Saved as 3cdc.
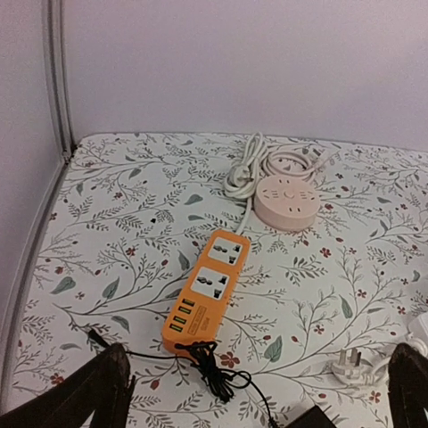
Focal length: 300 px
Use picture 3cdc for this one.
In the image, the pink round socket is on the right.
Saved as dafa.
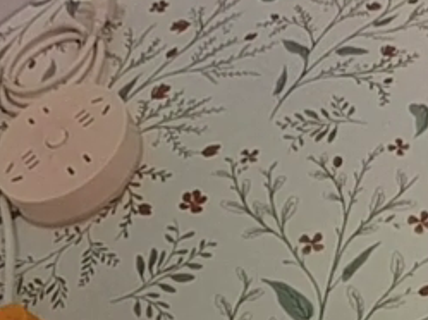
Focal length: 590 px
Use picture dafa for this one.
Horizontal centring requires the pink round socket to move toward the right.
